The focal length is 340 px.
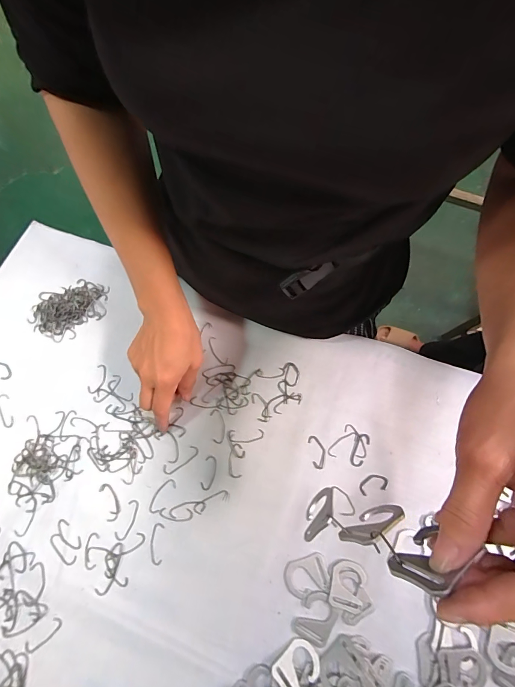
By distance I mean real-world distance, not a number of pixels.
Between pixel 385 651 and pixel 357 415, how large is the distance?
231 millimetres

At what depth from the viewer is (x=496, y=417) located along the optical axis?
0.540 feet

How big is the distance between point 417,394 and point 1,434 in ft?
1.65

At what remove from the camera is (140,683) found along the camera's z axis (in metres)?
0.33

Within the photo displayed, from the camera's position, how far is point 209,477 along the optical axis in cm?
39.2

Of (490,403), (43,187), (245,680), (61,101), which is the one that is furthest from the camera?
(43,187)

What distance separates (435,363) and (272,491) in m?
0.25

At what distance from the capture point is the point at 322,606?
35.0 cm

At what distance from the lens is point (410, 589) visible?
35.4 centimetres

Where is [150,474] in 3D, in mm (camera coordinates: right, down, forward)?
(-124, 152, 394)

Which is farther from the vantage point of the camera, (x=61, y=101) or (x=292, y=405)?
(x=292, y=405)

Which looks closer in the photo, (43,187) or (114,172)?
(114,172)

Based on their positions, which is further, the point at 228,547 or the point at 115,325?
the point at 115,325

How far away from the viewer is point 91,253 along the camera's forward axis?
482 millimetres

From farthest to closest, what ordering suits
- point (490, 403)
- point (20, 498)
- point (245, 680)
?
point (20, 498)
point (245, 680)
point (490, 403)

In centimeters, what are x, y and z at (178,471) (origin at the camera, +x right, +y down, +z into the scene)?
(-9.1, 14.8, 39.5)

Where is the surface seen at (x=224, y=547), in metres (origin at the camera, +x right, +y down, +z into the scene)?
(-0.036, 0.221, 0.369)

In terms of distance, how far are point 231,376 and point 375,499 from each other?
0.711 ft

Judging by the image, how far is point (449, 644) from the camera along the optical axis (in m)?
0.34

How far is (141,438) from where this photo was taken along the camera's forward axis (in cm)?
40.7

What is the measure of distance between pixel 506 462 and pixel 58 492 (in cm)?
42.9

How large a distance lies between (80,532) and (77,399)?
14.9 centimetres

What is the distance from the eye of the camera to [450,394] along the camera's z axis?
408mm
